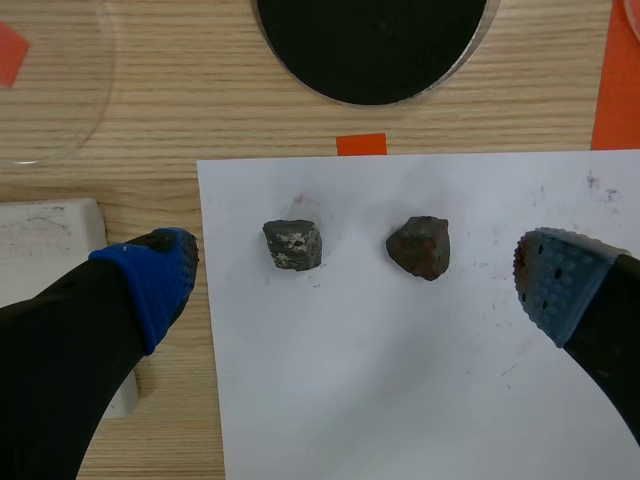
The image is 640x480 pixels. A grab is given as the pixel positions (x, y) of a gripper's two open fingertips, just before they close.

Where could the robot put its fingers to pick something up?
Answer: [[240, 220], [348, 263]]

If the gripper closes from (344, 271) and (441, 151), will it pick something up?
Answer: No

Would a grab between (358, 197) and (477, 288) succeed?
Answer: Yes

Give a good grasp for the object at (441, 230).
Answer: [[377, 280], [467, 202]]

